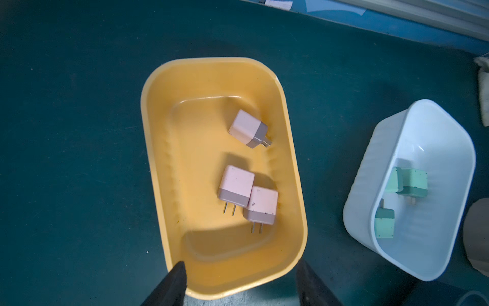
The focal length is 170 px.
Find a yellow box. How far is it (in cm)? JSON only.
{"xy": [158, 132], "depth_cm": 19.9}
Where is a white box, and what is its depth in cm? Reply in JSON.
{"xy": [365, 185], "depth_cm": 26.4}
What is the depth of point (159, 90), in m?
0.20
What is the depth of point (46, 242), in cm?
20.2
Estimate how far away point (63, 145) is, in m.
0.21
